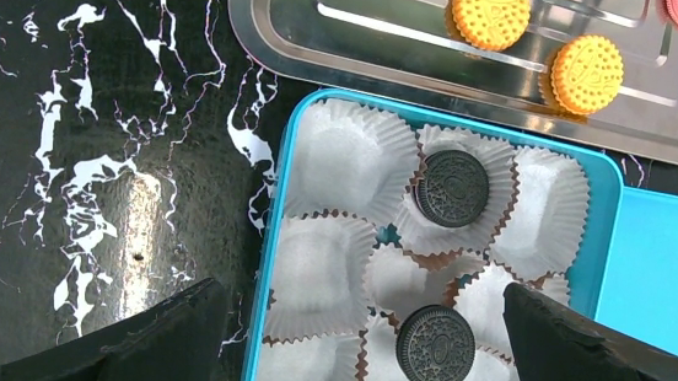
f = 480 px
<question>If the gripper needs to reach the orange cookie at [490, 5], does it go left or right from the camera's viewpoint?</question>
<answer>Right</answer>
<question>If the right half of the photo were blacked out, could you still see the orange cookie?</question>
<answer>No</answer>
